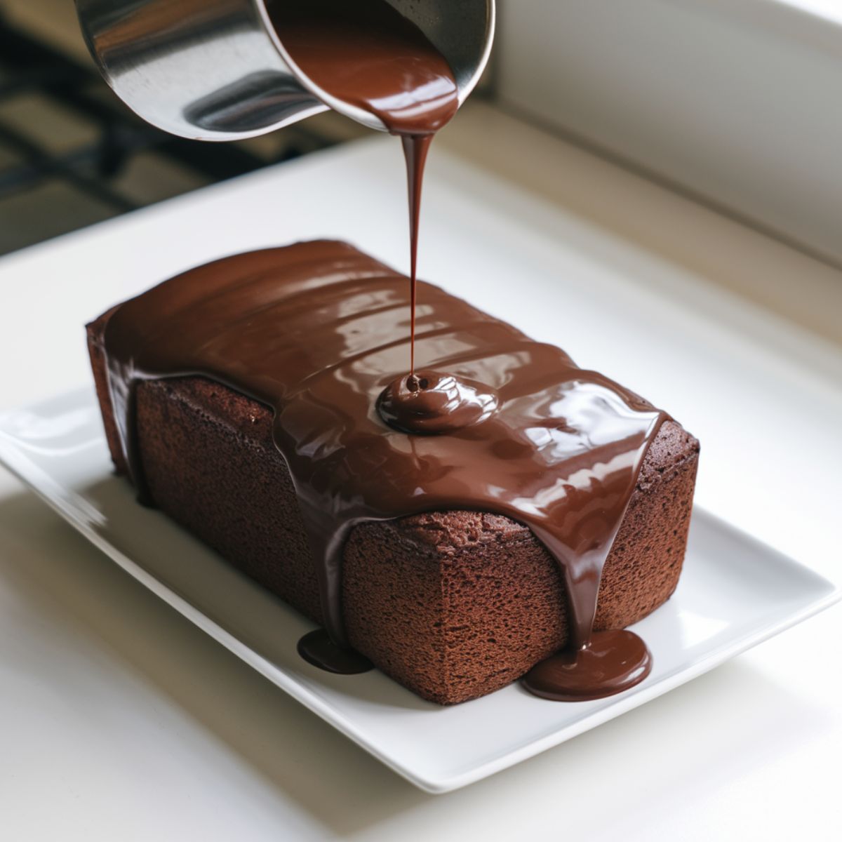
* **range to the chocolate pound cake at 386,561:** 68.9 cm
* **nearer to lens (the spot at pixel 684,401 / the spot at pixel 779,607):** the spot at pixel 779,607
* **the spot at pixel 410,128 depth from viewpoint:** 69.3 cm
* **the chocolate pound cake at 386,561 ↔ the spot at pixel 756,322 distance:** 31.9 cm
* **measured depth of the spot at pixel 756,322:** 94.9 cm
